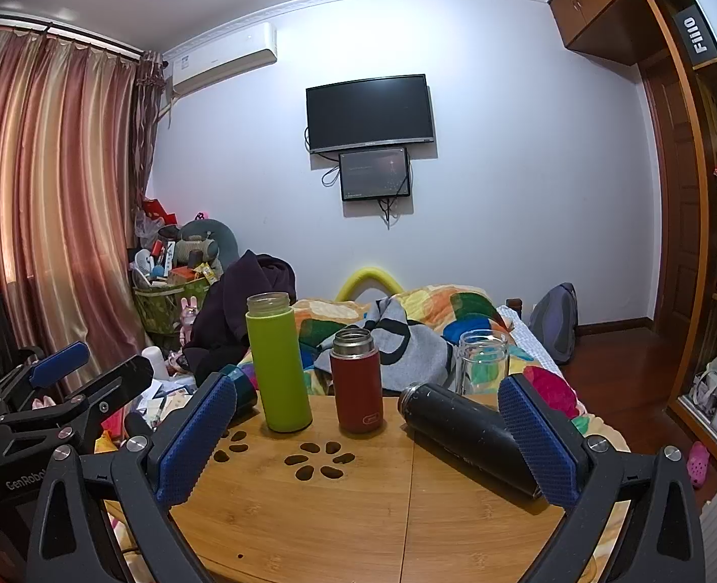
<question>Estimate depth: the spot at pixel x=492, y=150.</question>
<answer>The spot at pixel x=492, y=150 sits about 1.60m away.</answer>
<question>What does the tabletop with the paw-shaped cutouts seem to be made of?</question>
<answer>It seems to be made of wood or bamboo.</answer>
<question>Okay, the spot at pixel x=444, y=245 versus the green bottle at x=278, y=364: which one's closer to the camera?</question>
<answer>The green bottle at x=278, y=364 is closest.</answer>
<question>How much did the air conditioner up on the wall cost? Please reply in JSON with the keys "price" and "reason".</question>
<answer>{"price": null, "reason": "The photo doesn't show what the air conditioner cost."}</answer>
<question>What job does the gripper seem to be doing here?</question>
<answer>It seems to be getting ready to handle the bottles on the table, perhaps to pick up or stand up the black one lying on its side.</answer>
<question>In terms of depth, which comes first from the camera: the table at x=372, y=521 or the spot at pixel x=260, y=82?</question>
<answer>Going with the table at x=372, y=521.</answer>
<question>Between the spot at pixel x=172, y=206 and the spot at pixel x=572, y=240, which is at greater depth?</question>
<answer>It would be the spot at pixel x=172, y=206.</answer>
